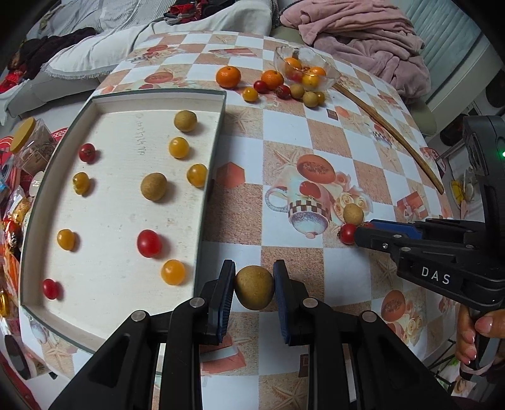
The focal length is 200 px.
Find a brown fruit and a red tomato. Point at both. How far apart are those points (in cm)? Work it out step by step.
Brown fruit: at (254, 287), depth ≈ 9.9 cm
Red tomato: at (347, 233), depth ≈ 18.4 cm
Offset across the image ≈ 9.8 cm
Depth offset = 18.4 − 9.9 = 8.5 cm
Straight-line distance = √(offset across the image² + depth offset²) = √(9.8² + 8.5²) = 13.0 cm
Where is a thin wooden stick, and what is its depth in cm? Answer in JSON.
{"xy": [388, 125], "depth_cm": 29.8}
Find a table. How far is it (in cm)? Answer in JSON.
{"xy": [315, 176], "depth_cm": 21.9}
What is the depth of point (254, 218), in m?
0.19
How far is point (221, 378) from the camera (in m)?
0.13
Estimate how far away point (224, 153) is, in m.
0.21
